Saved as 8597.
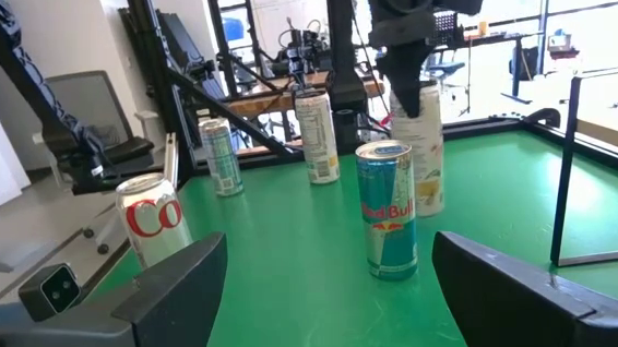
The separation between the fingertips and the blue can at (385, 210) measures 231 millimetres.
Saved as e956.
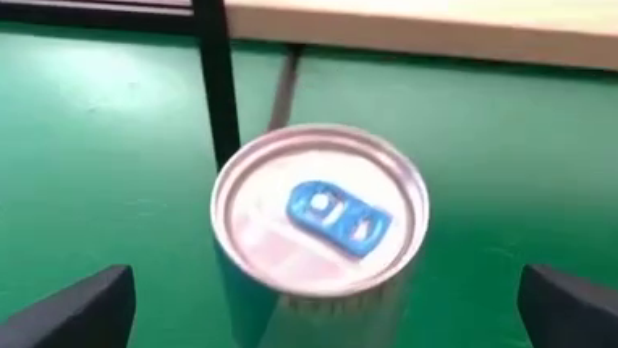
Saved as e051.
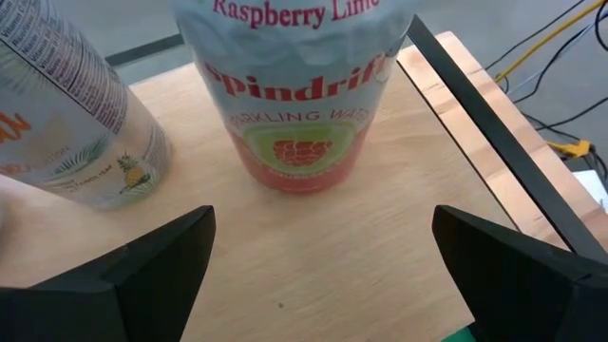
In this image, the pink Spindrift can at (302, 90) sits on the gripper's left.
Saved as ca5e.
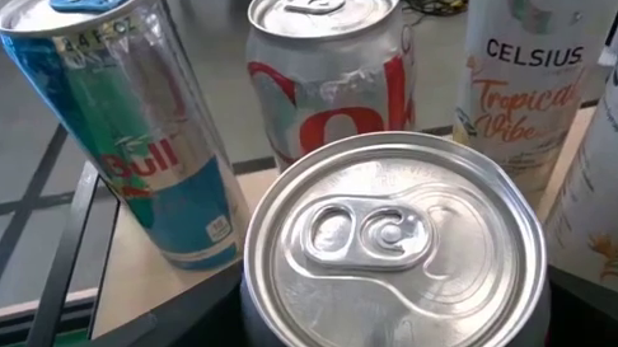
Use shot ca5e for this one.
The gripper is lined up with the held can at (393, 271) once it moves 4 millimetres left and 18 millimetres up.
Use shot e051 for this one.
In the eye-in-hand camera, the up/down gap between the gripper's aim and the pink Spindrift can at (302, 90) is 47 millimetres up.
